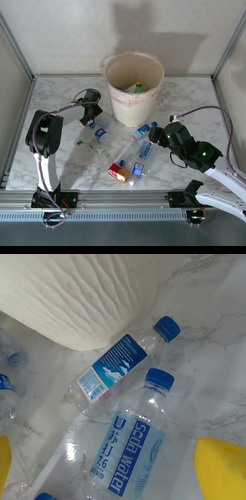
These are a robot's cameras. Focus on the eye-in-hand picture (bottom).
Prompt: quick check: the blue-label bottle @ [116, 365] left or right of the tool tip
Response: Right

Prompt: Relative to the gripper, where exactly is the bin @ [71, 272]: left/right, above/below, ahead/behind? A rough figure will do.
Response: Left: 1 inch, up: 2 inches and forward: 6 inches

Prompt: Along the approach axis only, how far from the fingertips to the blue-label bottle @ [116, 365]? A rough figure will do.
Response: Roughly 7 inches

